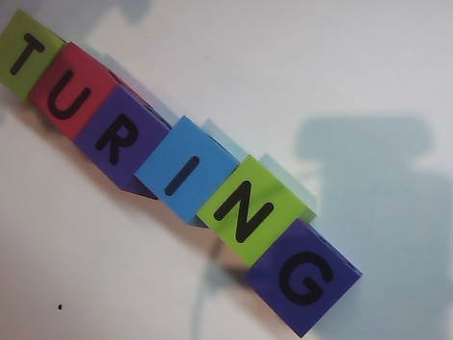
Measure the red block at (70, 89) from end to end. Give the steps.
True span ≈ 5.1 cm
Edges: (49, 118), (94, 59)
Span in pixels = √((94 - 49)² + (118 - 59)²) = 74 px
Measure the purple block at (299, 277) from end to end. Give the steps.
True span ≈ 5.0 cm
Edges: (271, 307), (331, 245)
Span in pixels = √((331 - 271)² + (307 - 245)²) = 86 px
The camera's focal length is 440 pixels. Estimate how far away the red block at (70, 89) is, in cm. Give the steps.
Distance = focal length × true span / span in pixels = 440 × 5.1 / 74 = 30.3 cm
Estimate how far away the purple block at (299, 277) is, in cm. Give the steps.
Distance = focal length × true span / span in pixels = 440 × 5.0 / 86 = 25.6 cm
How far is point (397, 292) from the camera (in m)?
0.290
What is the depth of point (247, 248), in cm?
26.3
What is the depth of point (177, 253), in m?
0.327
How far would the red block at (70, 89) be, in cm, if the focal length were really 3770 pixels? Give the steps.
Distance = focal length × true span / span in pixels = 3770 × 5.1 / 74 = 259.8 cm
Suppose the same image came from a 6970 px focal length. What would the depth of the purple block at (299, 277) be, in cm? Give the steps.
Distance = focal length × true span / span in pixels = 6970 × 5.0 / 86 = 405.2 cm
